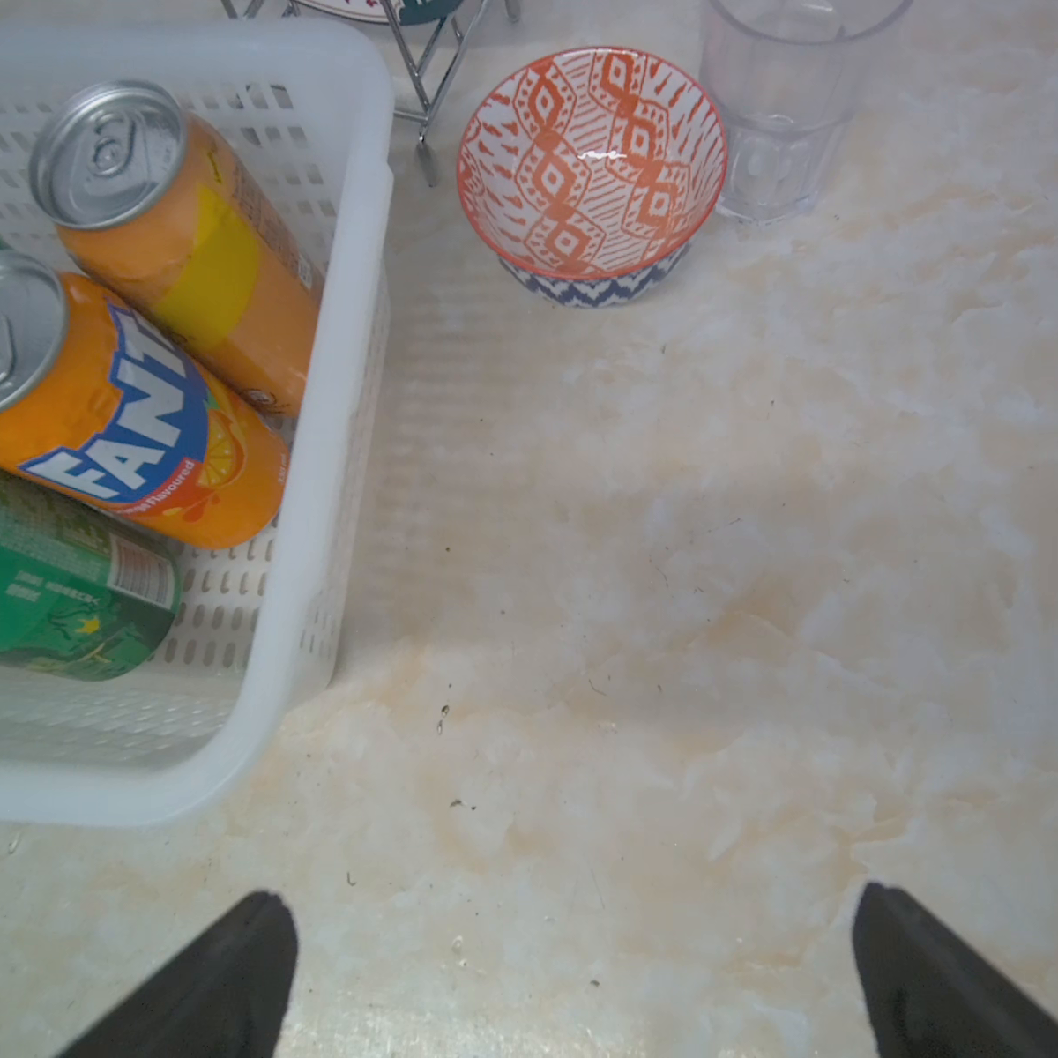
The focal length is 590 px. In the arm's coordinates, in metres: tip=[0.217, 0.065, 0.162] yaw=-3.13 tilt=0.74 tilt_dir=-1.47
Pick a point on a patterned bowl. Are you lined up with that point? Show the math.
Patterned bowl: pixel (591, 152)
Spot straight below the gripper: (613, 797)
Error right in the picture ≈ -0.007 m
Error up in the picture ≈ 0.283 m
Picture right, in the arm's axes = (cos(yaw), sin(yaw)) = (cos(-3.13), sin(-3.13)) = (-1.000, -0.012)
Picture up, in the arm's axes = (-sin(yaw), cos(yaw)) = (0.012, -1.000)
Move = error right * picture right + error up * picture up = -0.007 * (-1.000, -0.012) + 0.283 * (0.012, -1.000) = (0.010, -0.283) m
New position = tip + move = (0.217, 0.065) + (0.010, -0.283) = (0.227, -0.218) m
Distance to move = sqrt(0.010^2 + (-0.283)^2) = 0.283 m
Lined up (within 0.02 m)? 0.283 >= 0.02, so no
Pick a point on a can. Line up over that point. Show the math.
Can: pixel (167, 222)
Spot straight below the gripper: (613, 797)
Error right in the picture ≈ -0.136 m
Error up in the picture ≈ 0.169 m
Picture right, in the arm's axes = (cos(yaw), sin(yaw)) = (cos(-3.13), sin(-3.13)) = (-1.000, -0.012)
Picture up, in the arm's axes = (-sin(yaw), cos(yaw)) = (0.012, -1.000)
Move = error right * picture right + error up * picture up = -0.136 * (-1.000, -0.012) + 0.169 * (0.012, -1.000) = (0.138, -0.167) m
New position = tip + move = (0.217, 0.065) + (0.138, -0.167) = (0.355, -0.102) m
Distance to move = sqrt(0.138^2 + (-0.167)^2) = 0.217 m
Lined up to begin with (within 0.02 m)? 0.217 >= 0.02, so no
